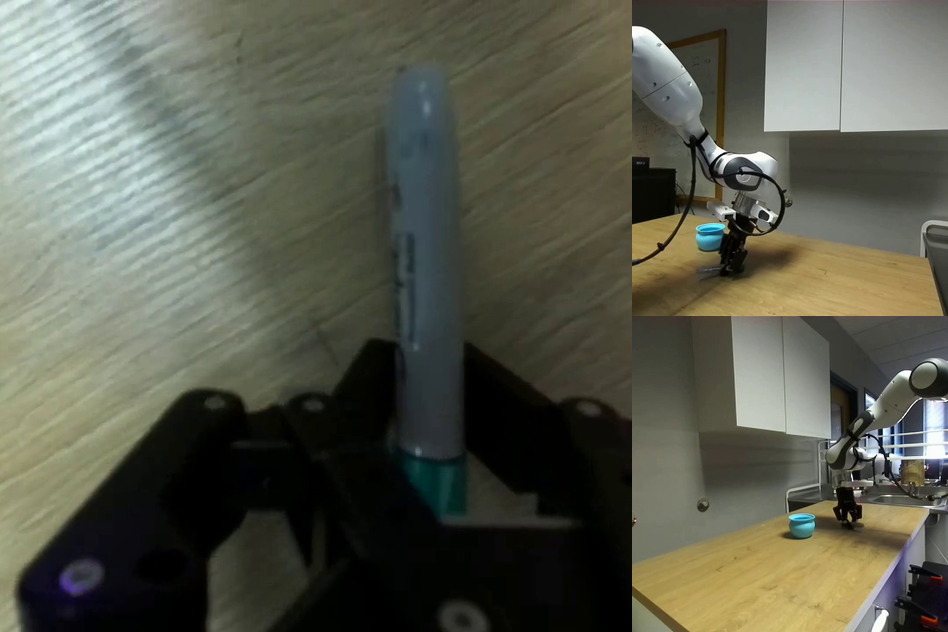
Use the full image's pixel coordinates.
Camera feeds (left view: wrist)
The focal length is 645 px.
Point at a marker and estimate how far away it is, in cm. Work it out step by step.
Pixel: (424, 247)
Edge pixels: (397, 293), (461, 290)
Span in the image = √((461 - 397)² + (293 - 290)²) = 64 px
Physical span ≈ 1.5 cm
Depth = focal length × physical span / span in the image = 645 × 1.5 / 64 = 15.1 cm
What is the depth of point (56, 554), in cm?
8.7
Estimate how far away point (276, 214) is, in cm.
16.9
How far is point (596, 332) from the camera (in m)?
0.174
